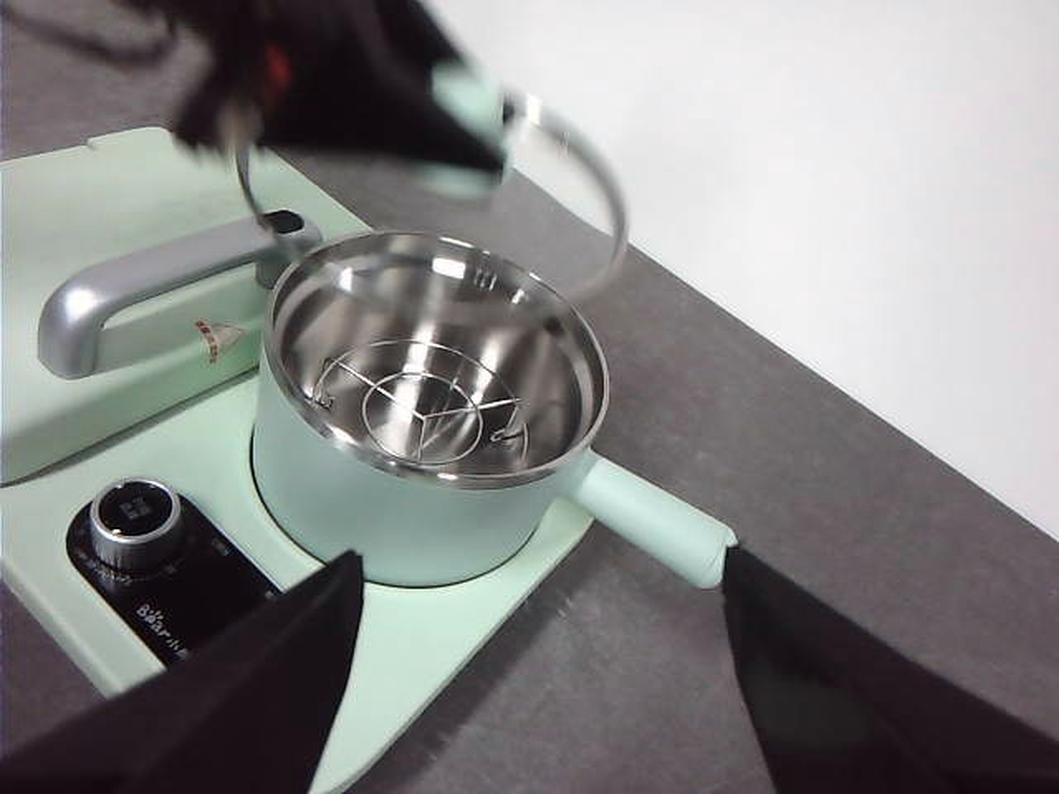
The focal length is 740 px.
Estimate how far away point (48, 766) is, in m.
0.067
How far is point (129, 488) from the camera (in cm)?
30.7
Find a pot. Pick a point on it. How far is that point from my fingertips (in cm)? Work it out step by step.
Where the fingertips would meet: pixel (548, 573), depth ≈ 12.3 cm
Pot: pixel (421, 430), depth ≈ 37.7 cm
Forward = object depth - fingertip depth = 37.7 - 12.3 = 25.4 cm
Right of the fingertips ≈ -6.3 cm
Down from the fingertips ≈ -1.1 cm
Total distance = sqrt(forward^2 + right^2 + down^2) = sqrt(25.4^2 + (-6.3)^2 + (-1.1)^2) = 26.2 cm
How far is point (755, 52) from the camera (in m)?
0.600
